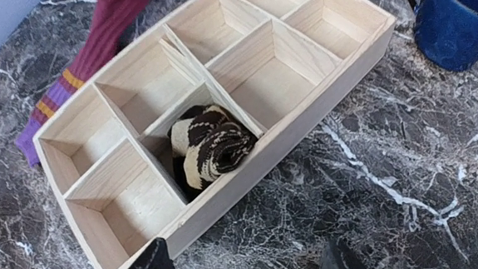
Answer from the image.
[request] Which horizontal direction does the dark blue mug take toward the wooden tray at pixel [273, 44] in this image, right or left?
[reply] Left.
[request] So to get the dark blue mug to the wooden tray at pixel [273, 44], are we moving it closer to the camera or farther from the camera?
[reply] Farther.
